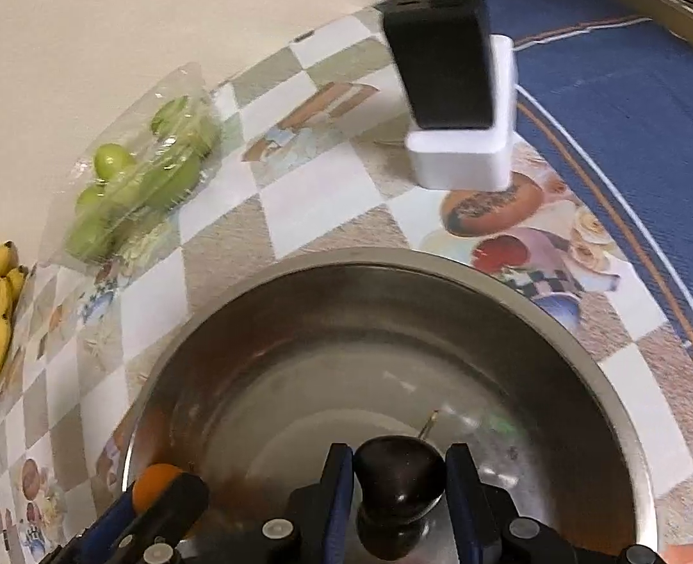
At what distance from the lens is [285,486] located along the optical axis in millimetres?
159

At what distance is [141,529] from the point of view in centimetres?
10.8

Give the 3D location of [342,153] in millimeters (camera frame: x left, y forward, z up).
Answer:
(4, 237, 81)

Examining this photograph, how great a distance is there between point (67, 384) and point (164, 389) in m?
0.175

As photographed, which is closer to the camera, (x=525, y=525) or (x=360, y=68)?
(x=525, y=525)

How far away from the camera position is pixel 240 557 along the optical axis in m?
0.063

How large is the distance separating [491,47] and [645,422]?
163 millimetres

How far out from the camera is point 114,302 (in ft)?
0.892

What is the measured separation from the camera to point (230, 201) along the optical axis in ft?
0.851

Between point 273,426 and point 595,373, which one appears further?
point 273,426

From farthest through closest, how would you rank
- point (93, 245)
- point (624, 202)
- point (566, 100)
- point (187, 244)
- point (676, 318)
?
point (93, 245), point (187, 244), point (566, 100), point (624, 202), point (676, 318)

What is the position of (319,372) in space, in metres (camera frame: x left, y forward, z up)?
(0.013, 0.176, -0.041)

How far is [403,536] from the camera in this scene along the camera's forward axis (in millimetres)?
118

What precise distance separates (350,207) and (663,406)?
182 mm

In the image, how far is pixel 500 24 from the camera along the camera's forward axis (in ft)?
0.834

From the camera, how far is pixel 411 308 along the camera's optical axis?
156 mm

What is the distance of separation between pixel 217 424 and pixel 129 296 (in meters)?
0.142

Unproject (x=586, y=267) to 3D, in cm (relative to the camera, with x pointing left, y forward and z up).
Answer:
(-10.4, 15.1, 1.0)

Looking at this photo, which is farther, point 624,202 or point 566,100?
point 566,100

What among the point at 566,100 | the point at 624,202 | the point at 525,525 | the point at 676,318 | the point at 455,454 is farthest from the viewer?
the point at 566,100

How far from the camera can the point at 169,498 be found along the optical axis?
0.416 ft

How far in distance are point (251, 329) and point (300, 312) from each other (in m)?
0.026

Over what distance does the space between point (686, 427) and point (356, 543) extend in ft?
0.484
